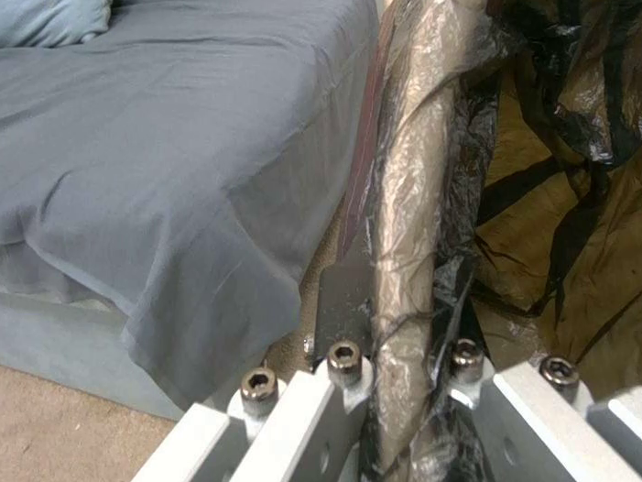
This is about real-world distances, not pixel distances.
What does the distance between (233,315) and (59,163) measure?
0.24 m

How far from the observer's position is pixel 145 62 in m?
0.72

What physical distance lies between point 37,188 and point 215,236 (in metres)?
0.20

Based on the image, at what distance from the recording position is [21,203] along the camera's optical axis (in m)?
0.48

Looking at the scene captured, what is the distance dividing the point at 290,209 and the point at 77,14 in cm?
62.0

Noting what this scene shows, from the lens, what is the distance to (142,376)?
57.9cm

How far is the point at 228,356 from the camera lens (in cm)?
49.3

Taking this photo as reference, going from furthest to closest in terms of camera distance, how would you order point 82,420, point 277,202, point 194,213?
point 82,420, point 277,202, point 194,213

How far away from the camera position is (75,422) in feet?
2.12

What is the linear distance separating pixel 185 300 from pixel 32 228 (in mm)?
177

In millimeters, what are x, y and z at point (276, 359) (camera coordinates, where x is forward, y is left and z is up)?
(660, 64, -128)

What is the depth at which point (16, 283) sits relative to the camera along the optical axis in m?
0.51

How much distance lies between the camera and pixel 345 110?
0.73 meters

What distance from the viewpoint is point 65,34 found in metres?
0.88

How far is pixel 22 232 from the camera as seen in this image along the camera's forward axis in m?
0.48

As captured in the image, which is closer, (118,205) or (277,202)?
(118,205)

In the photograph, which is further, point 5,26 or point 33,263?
point 5,26

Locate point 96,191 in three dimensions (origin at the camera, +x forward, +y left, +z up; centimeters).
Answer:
(46.5, 22.7, 3.8)

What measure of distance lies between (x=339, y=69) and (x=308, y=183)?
0.18m

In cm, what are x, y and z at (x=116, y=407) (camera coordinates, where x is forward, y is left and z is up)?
(65.4, 28.7, -17.5)

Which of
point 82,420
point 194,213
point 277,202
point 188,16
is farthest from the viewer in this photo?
point 188,16

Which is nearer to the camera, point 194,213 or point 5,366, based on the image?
point 194,213

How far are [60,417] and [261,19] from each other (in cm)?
55.4
